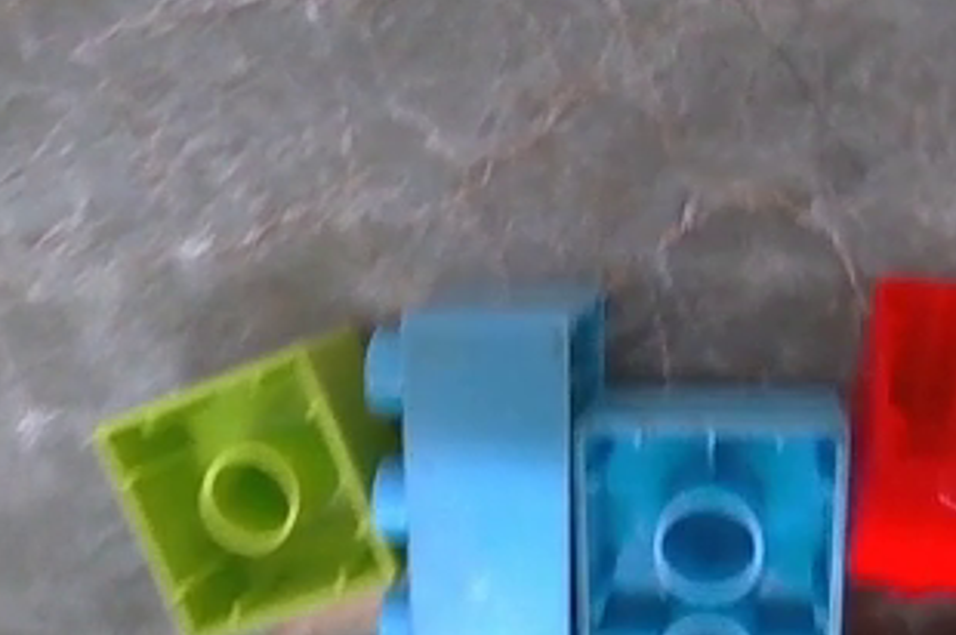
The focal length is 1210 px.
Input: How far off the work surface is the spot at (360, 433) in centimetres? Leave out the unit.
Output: 2.0
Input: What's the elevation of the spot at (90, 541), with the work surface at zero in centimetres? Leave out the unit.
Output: 0.0
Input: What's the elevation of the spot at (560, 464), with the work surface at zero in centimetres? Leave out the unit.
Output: 3.2
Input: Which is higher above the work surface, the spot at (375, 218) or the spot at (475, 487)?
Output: spot at (475, 487)
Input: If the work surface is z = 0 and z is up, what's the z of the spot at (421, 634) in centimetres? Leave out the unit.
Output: 3.2
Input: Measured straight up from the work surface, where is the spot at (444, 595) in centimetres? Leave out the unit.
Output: 3.2
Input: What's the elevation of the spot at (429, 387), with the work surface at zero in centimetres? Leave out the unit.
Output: 3.1
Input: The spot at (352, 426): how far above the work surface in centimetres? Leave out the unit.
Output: 2.1
